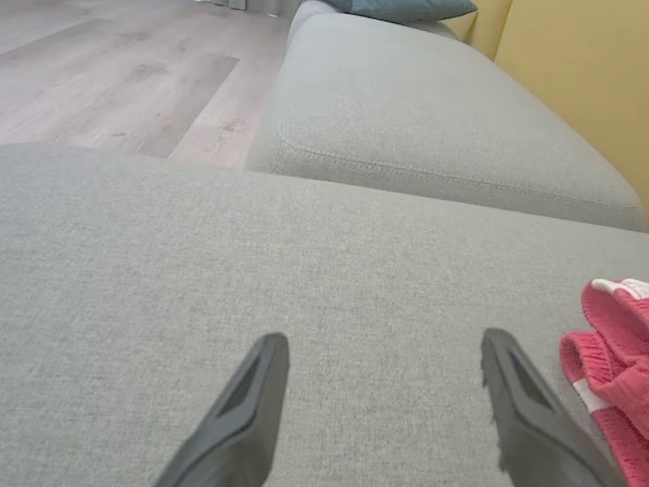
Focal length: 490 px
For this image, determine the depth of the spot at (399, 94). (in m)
Approx. 0.753 metres

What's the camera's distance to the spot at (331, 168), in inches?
Approx. 23.9 inches

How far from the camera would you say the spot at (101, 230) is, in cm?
Approx. 31.8 centimetres

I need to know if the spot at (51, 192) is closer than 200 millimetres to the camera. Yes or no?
No

